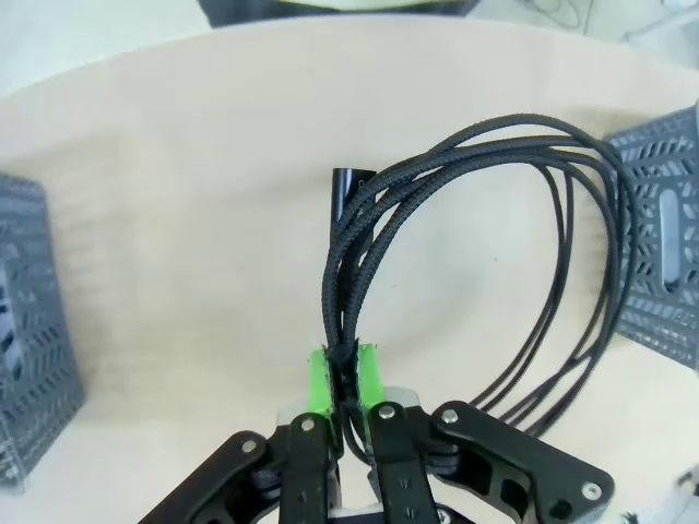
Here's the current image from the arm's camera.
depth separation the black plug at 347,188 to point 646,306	14.5 cm
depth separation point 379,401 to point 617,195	19.4 cm
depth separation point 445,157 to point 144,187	13.3 cm
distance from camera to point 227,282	28.0 cm
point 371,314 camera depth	30.0 cm
